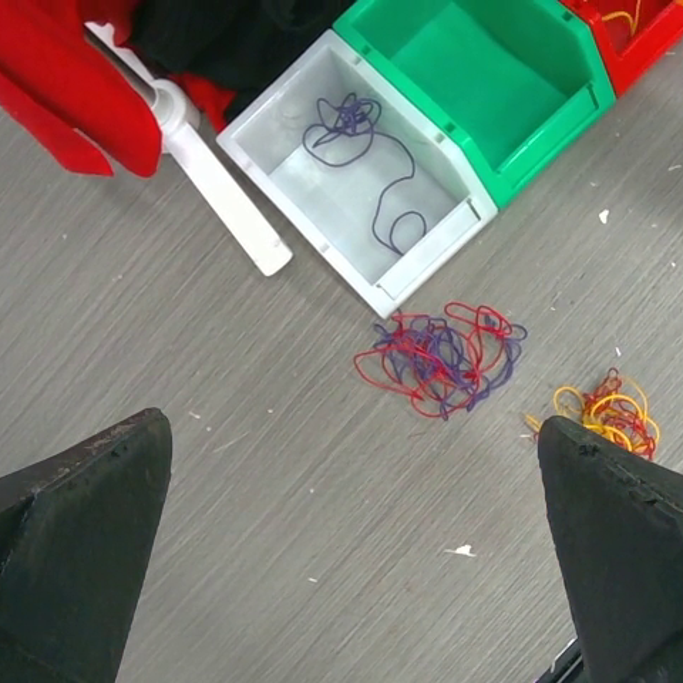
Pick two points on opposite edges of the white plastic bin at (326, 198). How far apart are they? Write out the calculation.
Actual span ~ 18.4 cm
Edges: (275, 83), (446, 260)
Apparent span = sqrt((446 - 275)**2 + (260 - 83)**2) = 246 px
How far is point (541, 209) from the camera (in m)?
0.489
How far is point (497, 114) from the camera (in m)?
0.502
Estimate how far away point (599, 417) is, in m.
0.456
